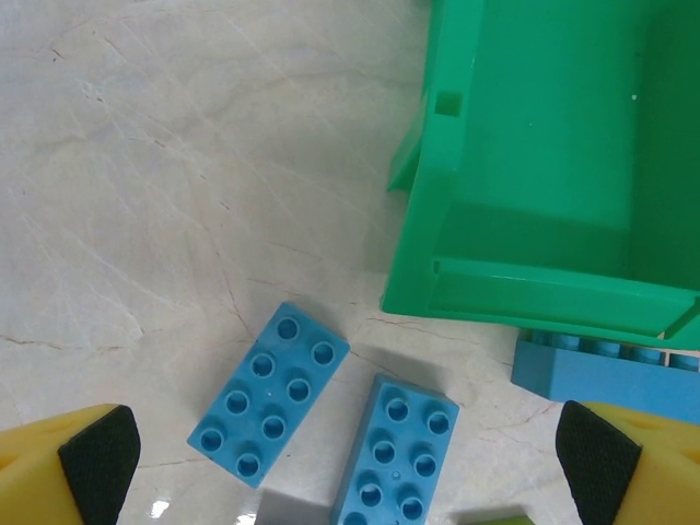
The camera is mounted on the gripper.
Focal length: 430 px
<question>Which direction in the picture, left or right, would the blue brick at pixel [588, 371] travel if it were pushed directly away from the gripper?</question>
<answer>Right.</answer>
<question>Would pushing the blue lego at pixel [248, 423] to the left, as seen from the camera, move it toward the blue brick at pixel [588, 371]?</question>
<answer>No.</answer>
